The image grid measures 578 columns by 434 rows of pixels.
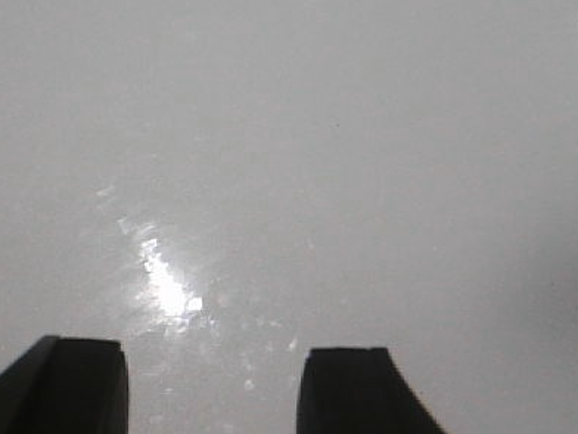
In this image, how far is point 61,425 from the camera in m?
0.09

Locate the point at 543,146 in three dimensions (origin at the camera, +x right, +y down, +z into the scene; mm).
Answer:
(144, -40, 430)

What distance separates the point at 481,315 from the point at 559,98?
6.51 inches

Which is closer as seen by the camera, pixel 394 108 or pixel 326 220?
pixel 326 220

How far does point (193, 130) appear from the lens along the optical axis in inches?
16.55

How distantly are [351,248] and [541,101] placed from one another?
16.3 centimetres

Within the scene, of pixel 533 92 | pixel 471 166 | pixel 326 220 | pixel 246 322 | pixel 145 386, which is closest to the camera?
pixel 145 386

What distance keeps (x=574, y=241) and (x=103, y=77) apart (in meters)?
0.28

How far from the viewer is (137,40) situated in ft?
1.52

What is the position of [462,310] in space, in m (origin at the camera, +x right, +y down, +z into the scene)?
(0.084, 0.046, 0.363)

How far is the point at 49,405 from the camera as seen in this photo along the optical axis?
3.74 inches

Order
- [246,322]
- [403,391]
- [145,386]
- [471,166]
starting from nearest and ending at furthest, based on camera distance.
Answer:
1. [403,391]
2. [145,386]
3. [246,322]
4. [471,166]

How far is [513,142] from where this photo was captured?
0.43 meters

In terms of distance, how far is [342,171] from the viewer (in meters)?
0.41

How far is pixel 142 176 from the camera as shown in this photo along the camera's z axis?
398 millimetres

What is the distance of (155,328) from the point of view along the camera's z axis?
343 mm

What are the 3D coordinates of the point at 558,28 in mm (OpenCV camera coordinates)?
(173, -122, 493)

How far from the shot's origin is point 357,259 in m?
0.38

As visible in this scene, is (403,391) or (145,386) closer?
(403,391)

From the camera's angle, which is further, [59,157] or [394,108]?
[394,108]

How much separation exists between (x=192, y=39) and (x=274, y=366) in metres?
0.23

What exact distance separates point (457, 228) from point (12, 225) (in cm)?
23.6
